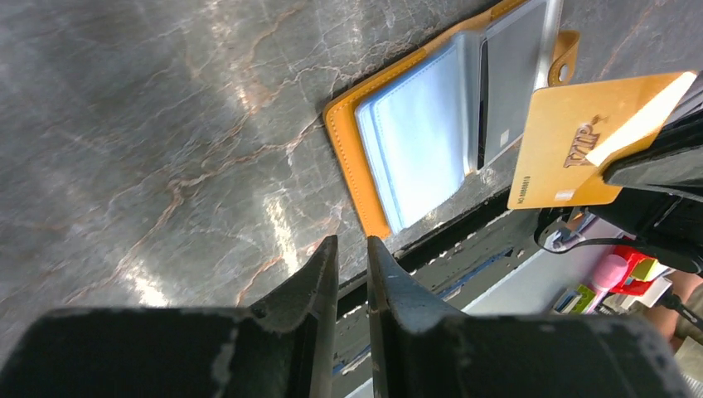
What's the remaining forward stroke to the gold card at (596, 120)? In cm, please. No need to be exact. Roughly 4 cm ahead of the tips.
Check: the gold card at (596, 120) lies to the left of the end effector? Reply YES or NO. NO.
